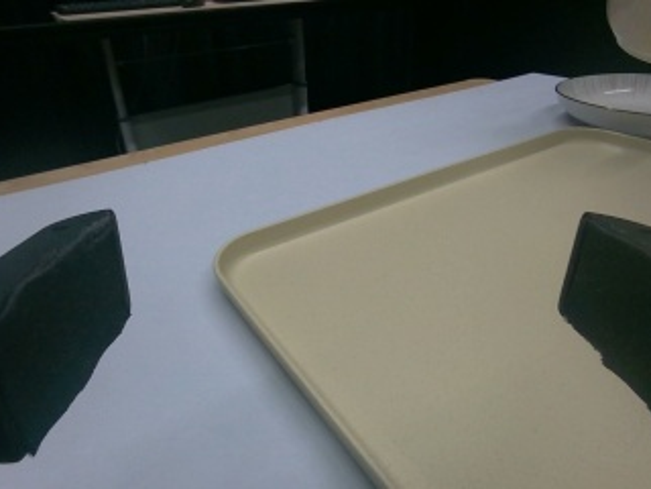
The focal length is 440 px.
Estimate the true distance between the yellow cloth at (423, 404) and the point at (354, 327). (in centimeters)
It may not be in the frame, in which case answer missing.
missing
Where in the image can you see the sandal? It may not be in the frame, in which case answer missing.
missing
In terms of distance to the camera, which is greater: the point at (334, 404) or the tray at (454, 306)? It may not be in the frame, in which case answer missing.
tray at (454, 306)
